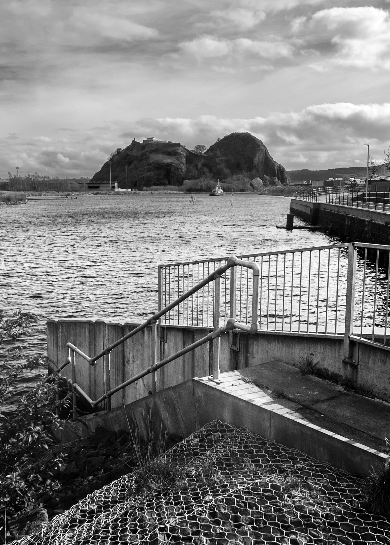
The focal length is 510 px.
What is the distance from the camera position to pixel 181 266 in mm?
33812

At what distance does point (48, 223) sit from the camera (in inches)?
3036

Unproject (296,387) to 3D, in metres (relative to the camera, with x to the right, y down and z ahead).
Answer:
(1.11, 1.26, 5.54)

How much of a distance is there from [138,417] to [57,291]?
60.6ft

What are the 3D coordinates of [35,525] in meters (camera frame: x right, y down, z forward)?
(-1.54, 2.46, 4.91)

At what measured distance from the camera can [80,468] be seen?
22.1 ft

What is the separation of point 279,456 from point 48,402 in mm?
3001

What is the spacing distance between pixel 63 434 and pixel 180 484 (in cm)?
594

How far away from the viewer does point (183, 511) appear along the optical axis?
148 inches

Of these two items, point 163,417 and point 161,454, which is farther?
point 163,417

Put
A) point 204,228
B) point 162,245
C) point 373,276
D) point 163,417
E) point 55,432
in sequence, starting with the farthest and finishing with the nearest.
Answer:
point 204,228, point 162,245, point 373,276, point 55,432, point 163,417

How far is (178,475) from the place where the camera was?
4.23 meters

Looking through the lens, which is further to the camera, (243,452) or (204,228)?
(204,228)

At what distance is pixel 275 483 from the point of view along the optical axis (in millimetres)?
3939

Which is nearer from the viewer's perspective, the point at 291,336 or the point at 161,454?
the point at 161,454

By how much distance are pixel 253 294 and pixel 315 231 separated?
46247 millimetres

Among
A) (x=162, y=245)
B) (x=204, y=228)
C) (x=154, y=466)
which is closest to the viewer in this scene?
(x=154, y=466)

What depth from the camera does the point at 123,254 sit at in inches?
1548

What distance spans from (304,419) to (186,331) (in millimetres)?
3913

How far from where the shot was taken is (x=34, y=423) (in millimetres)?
5855

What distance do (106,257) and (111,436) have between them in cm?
3111

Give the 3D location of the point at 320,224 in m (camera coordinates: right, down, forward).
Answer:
(12.72, -4.80, 51.06)

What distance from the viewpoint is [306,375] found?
235 inches
